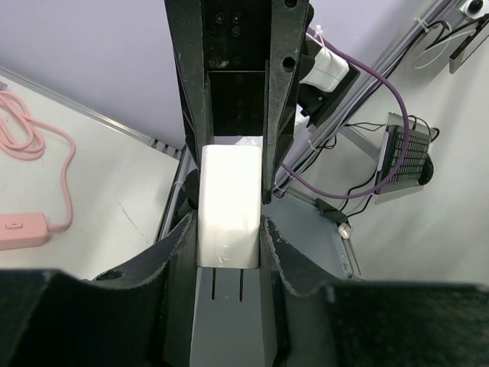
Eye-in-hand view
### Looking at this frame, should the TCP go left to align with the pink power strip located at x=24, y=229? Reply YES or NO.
YES

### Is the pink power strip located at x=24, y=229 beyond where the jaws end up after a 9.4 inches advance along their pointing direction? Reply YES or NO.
NO

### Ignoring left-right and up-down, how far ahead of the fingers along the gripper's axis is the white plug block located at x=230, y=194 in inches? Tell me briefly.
The white plug block located at x=230, y=194 is 0.4 inches ahead.

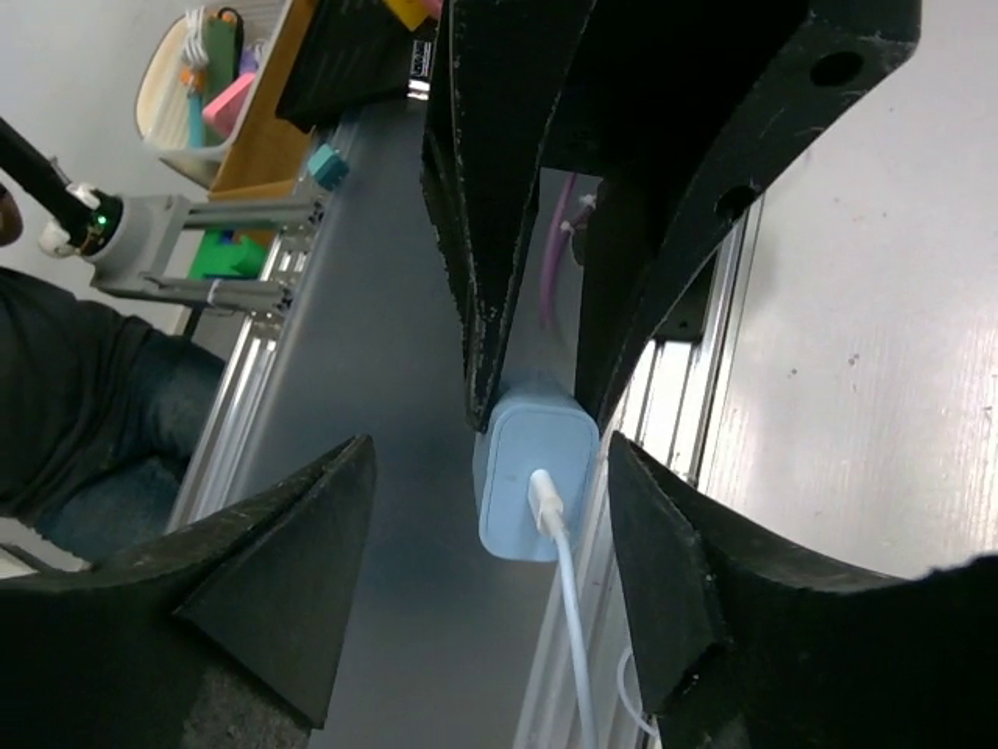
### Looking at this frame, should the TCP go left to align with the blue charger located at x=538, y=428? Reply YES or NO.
NO

